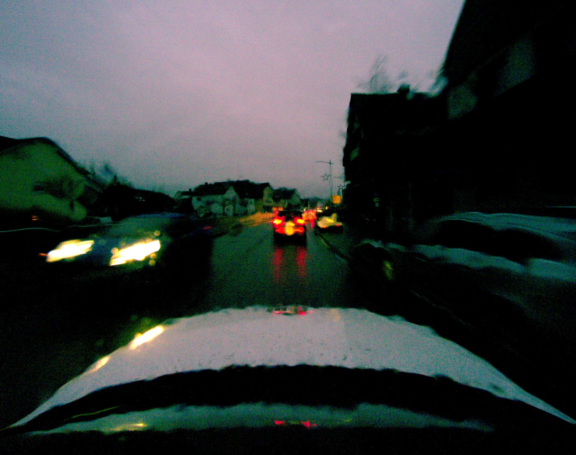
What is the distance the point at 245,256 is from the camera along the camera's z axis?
28.6 ft

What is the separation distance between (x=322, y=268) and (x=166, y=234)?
3976 millimetres

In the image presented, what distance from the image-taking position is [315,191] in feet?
163

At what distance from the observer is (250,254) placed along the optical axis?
9299mm

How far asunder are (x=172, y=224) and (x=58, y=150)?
28.4 metres

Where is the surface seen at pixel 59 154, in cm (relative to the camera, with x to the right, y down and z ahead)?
(-2360, -746, 2524)

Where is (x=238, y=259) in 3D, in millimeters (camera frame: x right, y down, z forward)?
(-1616, 998, 8247)

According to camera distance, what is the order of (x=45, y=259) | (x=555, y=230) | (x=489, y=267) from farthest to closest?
(x=45, y=259) → (x=489, y=267) → (x=555, y=230)

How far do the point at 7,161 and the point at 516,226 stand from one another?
3236 cm

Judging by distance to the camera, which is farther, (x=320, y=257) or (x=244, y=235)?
(x=244, y=235)

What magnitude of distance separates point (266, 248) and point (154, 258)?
5.86 meters

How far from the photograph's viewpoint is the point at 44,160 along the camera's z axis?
23.9 metres

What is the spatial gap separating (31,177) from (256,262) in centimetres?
2791

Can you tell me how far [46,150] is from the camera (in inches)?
951

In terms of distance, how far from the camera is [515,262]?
2.26 m

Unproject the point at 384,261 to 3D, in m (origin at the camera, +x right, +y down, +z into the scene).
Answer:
(1.95, 0.66, 5.25)

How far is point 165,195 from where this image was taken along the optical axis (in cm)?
3016

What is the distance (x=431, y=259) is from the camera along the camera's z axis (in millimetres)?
3445

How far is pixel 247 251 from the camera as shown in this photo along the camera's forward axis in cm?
985

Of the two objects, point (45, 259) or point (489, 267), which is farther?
point (45, 259)

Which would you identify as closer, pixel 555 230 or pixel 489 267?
pixel 555 230

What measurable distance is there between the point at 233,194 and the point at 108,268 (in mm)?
70778

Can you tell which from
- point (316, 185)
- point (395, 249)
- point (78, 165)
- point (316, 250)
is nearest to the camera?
point (395, 249)
